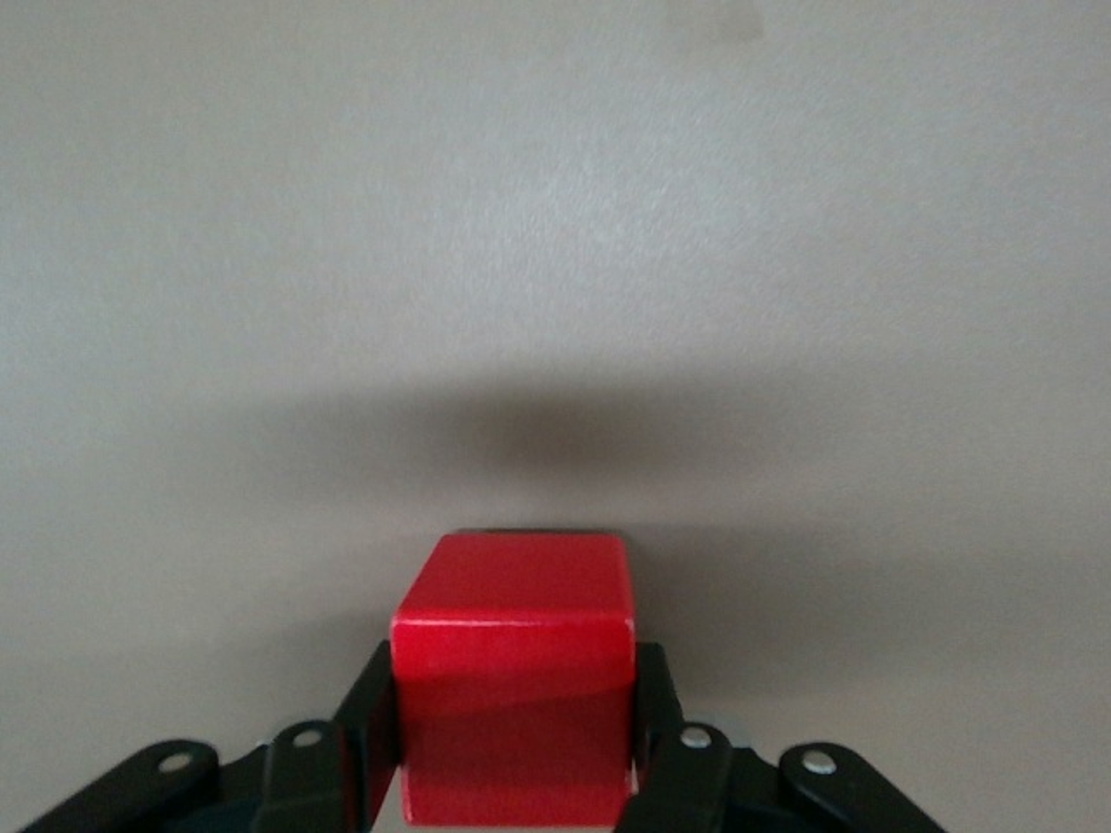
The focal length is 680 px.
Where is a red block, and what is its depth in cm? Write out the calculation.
Position in the image: (514, 642)
Edges: (396, 679), (632, 679)
Size in pixels = 632 - 396 = 236 px
True size: about 4.6 cm
Depth = focal length * true size / size in pixels = 680 * 4.6 / 236 = 13.3 cm
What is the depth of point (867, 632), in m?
0.188
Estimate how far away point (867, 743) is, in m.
0.193
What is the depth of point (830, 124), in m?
0.169
